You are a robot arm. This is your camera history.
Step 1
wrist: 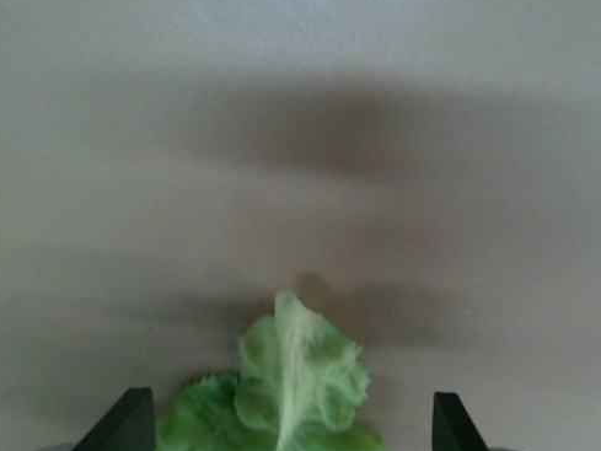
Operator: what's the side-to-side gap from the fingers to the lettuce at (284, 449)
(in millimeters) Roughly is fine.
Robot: 9mm to the left
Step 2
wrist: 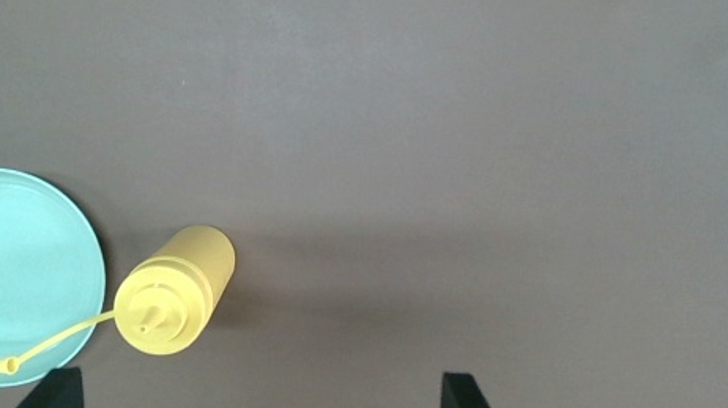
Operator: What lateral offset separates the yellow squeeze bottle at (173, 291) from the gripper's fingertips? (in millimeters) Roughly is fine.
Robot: 74mm to the left
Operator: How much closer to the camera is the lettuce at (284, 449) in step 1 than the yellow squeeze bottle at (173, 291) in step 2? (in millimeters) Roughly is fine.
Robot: 180mm
